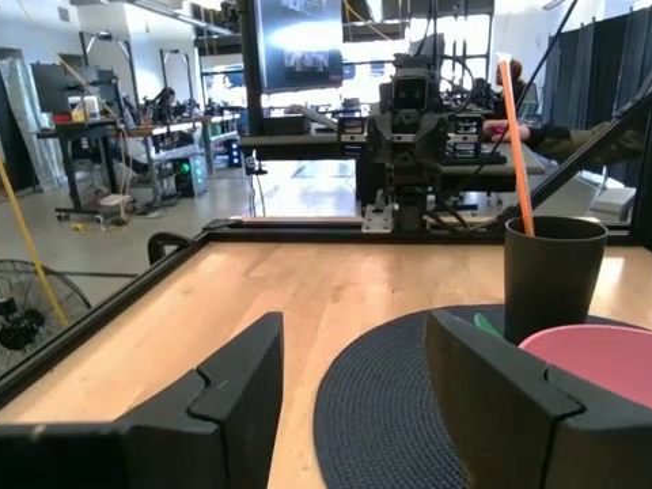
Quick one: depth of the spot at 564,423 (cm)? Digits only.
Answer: 5.8
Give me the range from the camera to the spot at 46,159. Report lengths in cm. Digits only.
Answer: 525.6
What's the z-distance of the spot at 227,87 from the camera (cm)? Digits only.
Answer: 544.2
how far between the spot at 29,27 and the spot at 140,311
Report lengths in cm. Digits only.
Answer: 625.1
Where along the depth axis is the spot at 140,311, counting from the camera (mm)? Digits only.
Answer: 546
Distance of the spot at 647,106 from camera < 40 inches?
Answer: yes
